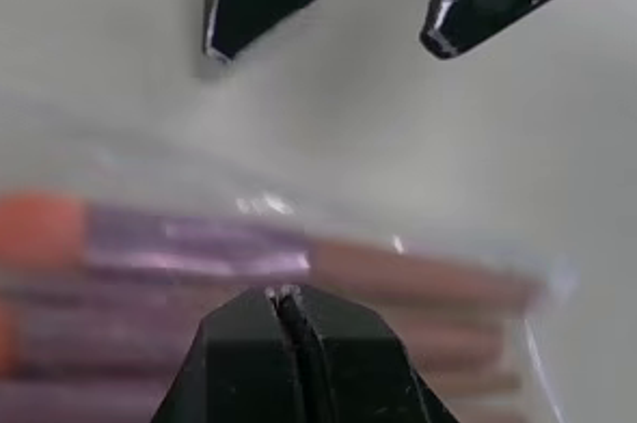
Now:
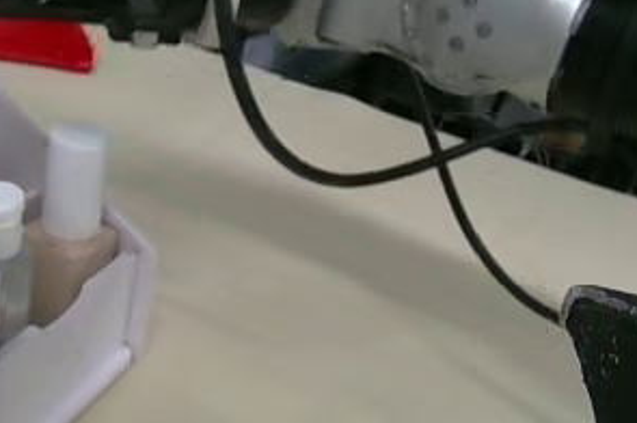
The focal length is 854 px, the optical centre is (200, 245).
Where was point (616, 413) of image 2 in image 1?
on the gripper
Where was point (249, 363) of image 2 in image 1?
out of view
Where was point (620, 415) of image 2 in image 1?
on the gripper
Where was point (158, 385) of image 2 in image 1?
out of view
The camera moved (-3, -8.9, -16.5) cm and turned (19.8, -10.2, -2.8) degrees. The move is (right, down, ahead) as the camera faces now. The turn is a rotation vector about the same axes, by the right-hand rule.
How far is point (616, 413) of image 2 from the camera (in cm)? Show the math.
In image 1: it moves with the camera, so can't triangulate
Estimated depth ≈ 9.1 cm
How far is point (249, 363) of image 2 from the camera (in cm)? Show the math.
In image 1: out of view, so can't triangulate
Estimated depth ≈ 43.9 cm
